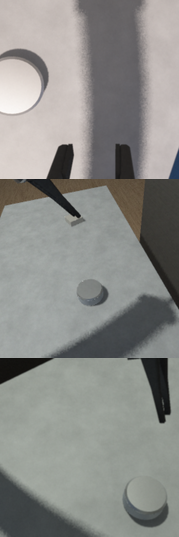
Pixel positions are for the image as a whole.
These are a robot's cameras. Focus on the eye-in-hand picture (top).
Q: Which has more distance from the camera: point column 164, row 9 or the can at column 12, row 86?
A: point column 164, row 9
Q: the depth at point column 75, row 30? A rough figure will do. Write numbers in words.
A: forty-two centimetres
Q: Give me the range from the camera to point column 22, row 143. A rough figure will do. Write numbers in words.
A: forty-two centimetres
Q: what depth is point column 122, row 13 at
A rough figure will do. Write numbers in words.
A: forty-four centimetres
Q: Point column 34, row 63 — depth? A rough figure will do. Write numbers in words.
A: forty-two centimetres
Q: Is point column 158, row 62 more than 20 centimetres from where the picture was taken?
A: yes
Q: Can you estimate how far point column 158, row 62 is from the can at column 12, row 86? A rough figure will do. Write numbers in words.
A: twenty-five centimetres
